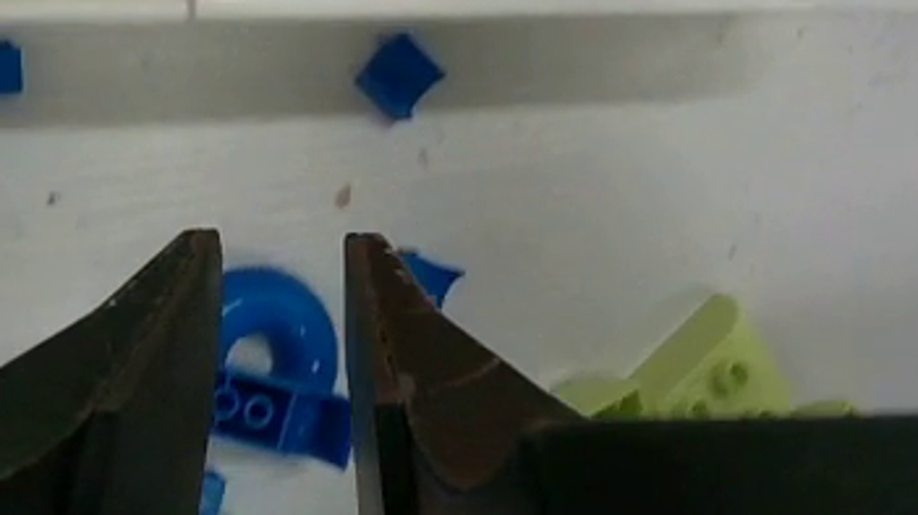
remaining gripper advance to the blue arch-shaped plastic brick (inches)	1.4
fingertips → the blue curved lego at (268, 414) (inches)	3.4
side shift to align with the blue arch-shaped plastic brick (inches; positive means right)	-0.3
